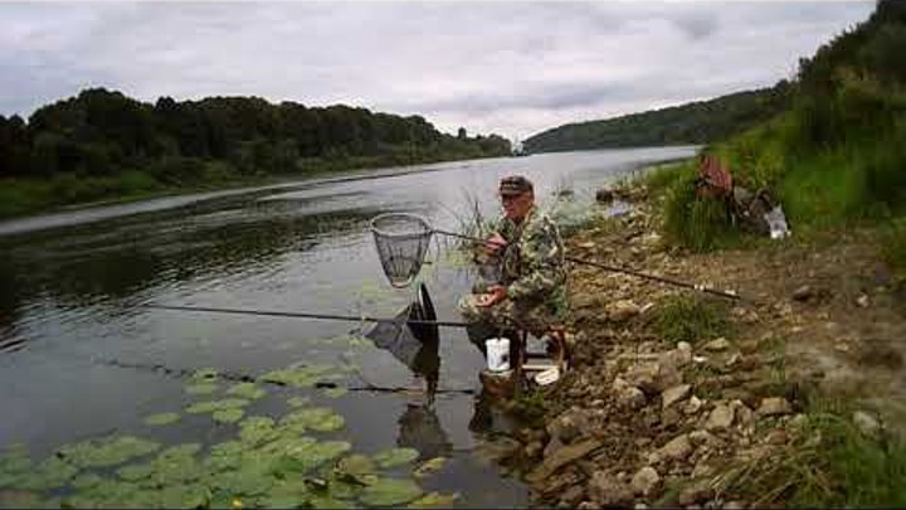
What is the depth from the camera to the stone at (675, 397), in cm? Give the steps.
Opposite edges: (661, 401), (691, 386)
Actual size across the view ≈ 26.6 cm
Size in the image = √((691 - 661)² + (401 - 386)²) = 34 px
Focal length ≈ 790 px
Depth = focal length · actual size / size in the image = 790 · 26.6 / 34 = 618.1 cm
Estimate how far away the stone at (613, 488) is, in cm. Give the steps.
Opposite edges: (588, 493), (633, 493)
Actual size across the view ≈ 29.6 cm
Size in the image = 633 - 588 = 45 px
Depth = focal length · actual size / size in the image = 790 · 29.6 / 45 = 519.6 cm
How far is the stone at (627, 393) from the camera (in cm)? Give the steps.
Opposite edges: (612, 393), (644, 393)
Actual size across the view ≈ 26.1 cm
Size in the image = 644 - 612 = 32 px
Depth = focal length · actual size / size in the image = 790 · 26.1 / 32 = 644.3 cm
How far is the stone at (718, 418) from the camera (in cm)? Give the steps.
Opposite edges: (707, 418), (735, 418)
Actual size across the view ≈ 20.3 cm
Size in the image = 735 - 707 = 28 px
Depth = focal length · actual size / size in the image = 790 · 20.3 / 28 = 572.8 cm
